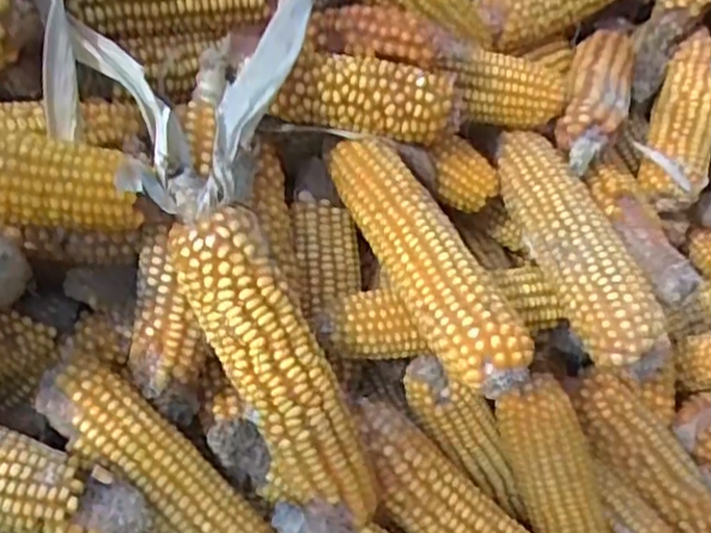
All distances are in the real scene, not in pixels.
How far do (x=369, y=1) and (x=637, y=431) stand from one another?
0.34m

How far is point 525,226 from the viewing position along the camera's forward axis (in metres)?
0.48

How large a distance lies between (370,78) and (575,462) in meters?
0.26

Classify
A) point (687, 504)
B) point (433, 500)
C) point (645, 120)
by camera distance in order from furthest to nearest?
point (645, 120)
point (687, 504)
point (433, 500)

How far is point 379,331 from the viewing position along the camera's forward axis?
1.430ft

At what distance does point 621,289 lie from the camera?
43.2cm

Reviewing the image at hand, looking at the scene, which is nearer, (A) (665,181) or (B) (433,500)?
(B) (433,500)

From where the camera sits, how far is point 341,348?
0.43 metres

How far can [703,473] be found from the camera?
544 mm

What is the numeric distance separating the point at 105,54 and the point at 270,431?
20.8 cm

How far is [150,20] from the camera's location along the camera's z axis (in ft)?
1.39

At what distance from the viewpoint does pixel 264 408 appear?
379 millimetres

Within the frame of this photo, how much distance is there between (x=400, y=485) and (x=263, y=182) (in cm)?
19.3

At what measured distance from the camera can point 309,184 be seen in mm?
488

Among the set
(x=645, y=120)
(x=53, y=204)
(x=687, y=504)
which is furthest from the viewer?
(x=645, y=120)

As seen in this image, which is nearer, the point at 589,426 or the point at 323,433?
the point at 323,433

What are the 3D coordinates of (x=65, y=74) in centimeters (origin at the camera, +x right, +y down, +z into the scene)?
(-14.5, -9.6, 37.4)

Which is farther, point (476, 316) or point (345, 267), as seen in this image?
point (345, 267)

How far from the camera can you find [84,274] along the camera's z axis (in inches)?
16.80

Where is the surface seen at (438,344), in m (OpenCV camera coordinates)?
(0.044, 0.041, 0.396)

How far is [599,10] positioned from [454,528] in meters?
0.38

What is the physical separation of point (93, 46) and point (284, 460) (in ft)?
0.76

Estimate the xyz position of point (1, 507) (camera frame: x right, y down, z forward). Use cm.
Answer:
(-16.6, 11.3, 35.3)
